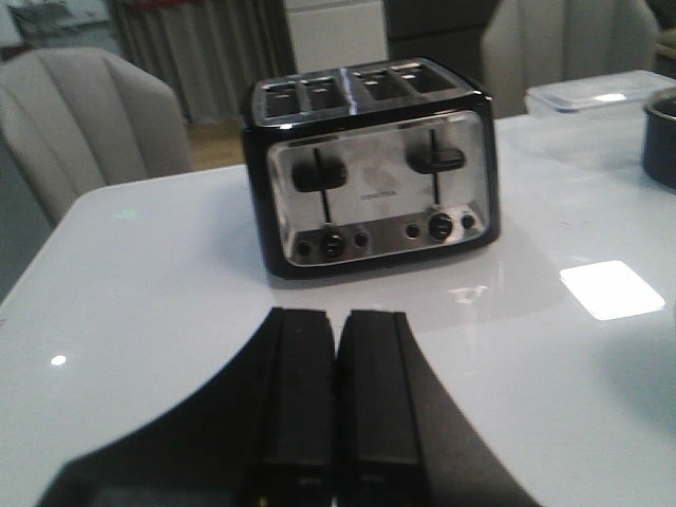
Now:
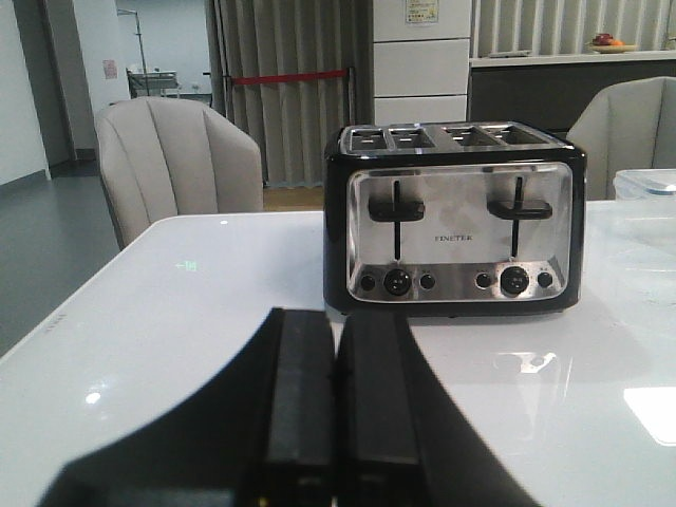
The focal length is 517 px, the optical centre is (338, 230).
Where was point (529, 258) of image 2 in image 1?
[451, 204]
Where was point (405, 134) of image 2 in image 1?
[318, 84]
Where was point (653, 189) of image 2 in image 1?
[560, 108]
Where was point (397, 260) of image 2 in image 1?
[329, 223]
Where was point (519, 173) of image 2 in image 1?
[431, 126]
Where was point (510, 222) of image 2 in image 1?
[429, 175]
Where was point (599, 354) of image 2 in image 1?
[519, 283]
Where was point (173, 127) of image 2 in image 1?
[75, 81]
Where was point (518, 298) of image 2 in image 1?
[445, 242]
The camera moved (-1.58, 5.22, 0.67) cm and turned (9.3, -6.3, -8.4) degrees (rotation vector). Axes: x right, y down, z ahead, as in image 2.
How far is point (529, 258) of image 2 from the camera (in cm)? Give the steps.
In image 1: (451, 204)
Lens distortion: small
Corrected for the turn = (451, 204) rotated by (-9.3, 6.3, 8.4) degrees = (510, 310)
Shift in y = 310 - 258 = 52 px
Pixels from centre = 310 - 230 = 80 px
Depth = (focal length * move down - pixels from centre * move ahead) / shift = (517 * 5.22 - 80 * 0.67) / 52 = (2698.74 - 53.6) / 52 = 2645.14 / 52 = 50.9 cm
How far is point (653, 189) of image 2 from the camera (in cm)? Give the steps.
In image 1: (560, 108)
Lens distortion: small
Corrected for the turn = (560, 108) rotated by (-9.3, 6.3, 8.4) degrees = (636, 228)
Shift in y = 228 - 189 = 39 px
Pixels from centre = 228 - 230 = -2 px
Depth = (focal length * move down - pixels from centre * move ahead) / shift = (517 * 5.22 - (-2) * 0.67) / 39 = (2698.74 - (-1.34)) / 39 = 2700.08 / 39 = 69.2 cm
